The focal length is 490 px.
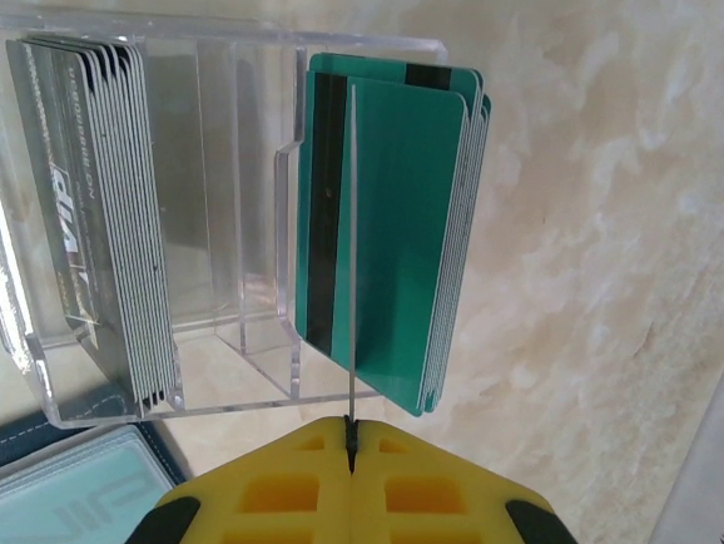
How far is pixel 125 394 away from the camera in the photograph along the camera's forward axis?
0.435ft

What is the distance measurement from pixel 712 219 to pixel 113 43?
1.107ft

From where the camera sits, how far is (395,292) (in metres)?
0.130

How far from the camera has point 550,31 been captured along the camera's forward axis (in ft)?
0.651

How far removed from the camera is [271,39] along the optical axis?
15.5 centimetres

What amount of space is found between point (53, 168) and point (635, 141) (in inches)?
9.90

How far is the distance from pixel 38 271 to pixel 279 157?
8.7 centimetres

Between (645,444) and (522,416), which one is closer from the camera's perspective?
(522,416)

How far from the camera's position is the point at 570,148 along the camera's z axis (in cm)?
23.0

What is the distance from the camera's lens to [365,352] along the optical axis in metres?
0.146

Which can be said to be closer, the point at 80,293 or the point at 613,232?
the point at 80,293

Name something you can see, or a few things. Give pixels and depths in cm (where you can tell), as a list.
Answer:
- clear plastic box (226, 212)
- grey cards (79, 212): 11.5 cm
- credit card (395, 237): 12.4 cm

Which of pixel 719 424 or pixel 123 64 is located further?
pixel 719 424

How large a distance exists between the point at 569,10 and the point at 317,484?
20.7cm

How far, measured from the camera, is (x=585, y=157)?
23.7 centimetres

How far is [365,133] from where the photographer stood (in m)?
0.122

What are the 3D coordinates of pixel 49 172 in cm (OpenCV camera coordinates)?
(-8.2, -2.6, 12.5)

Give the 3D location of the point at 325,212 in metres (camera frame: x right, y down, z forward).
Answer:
(-0.011, -0.017, 0.140)
